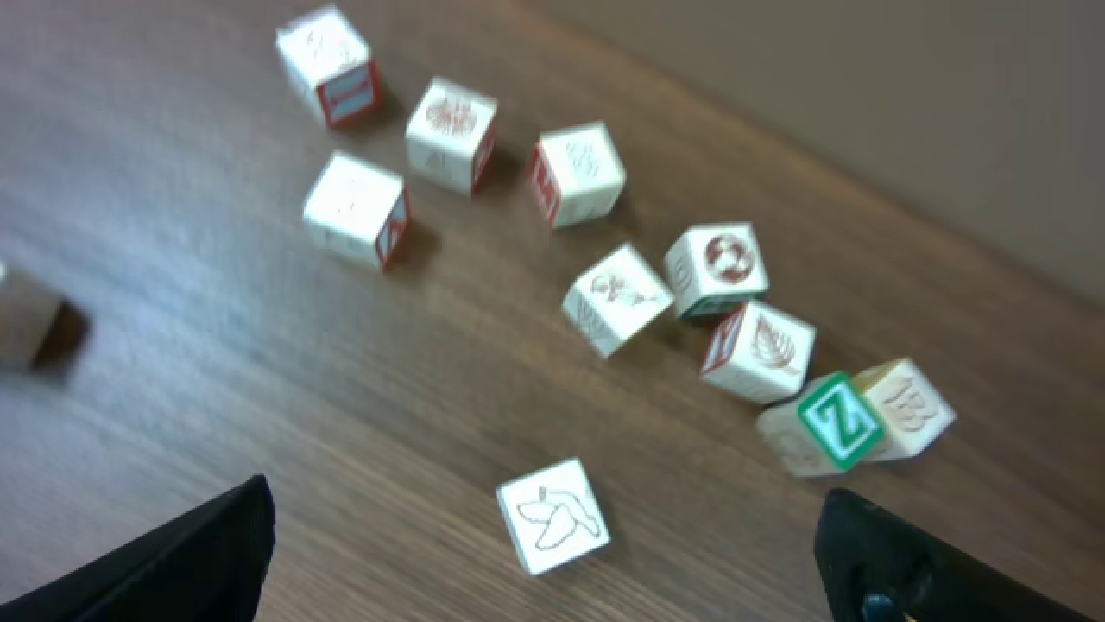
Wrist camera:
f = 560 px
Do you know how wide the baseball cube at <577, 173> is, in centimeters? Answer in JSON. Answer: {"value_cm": 4.3}
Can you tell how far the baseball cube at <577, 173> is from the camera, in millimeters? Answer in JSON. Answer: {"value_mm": 241}
